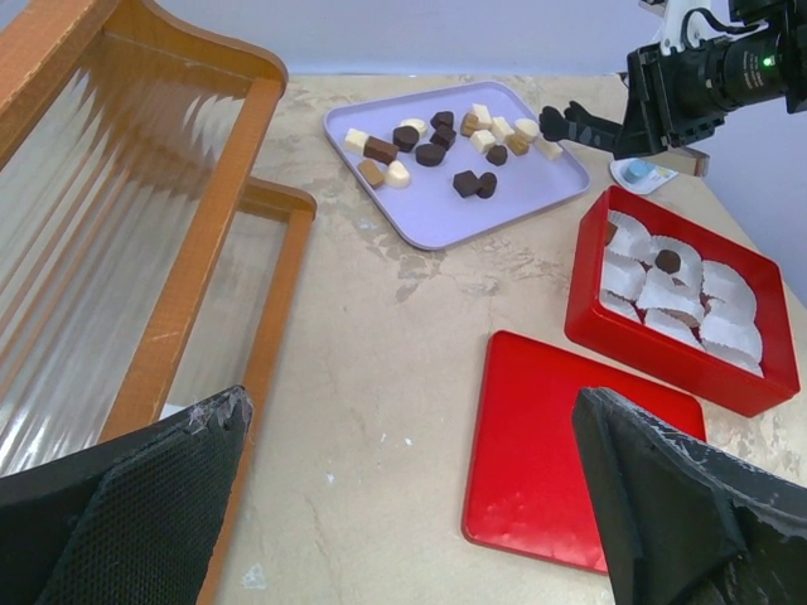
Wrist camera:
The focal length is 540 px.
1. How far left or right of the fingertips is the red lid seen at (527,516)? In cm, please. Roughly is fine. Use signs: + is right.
7
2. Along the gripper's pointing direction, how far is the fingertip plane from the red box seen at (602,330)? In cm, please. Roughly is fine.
27
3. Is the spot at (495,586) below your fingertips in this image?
yep
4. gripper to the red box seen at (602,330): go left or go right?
right
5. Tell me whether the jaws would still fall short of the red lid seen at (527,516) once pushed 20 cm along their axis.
nope
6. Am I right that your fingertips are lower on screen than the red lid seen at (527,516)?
nope
